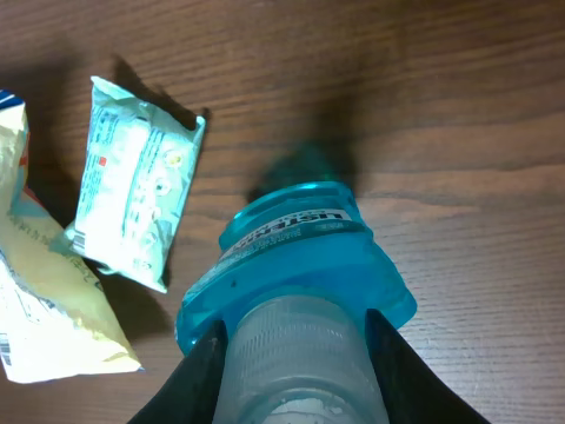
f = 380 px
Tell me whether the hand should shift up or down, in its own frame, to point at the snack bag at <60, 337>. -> In the end effector's frame, the vertical direction toward the snack bag at <60, 337> is down.
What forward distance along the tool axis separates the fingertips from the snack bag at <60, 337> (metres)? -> 0.108 metres ahead.
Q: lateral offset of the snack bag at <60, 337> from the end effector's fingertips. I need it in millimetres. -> For the snack bag at <60, 337>: 138 millimetres to the left.
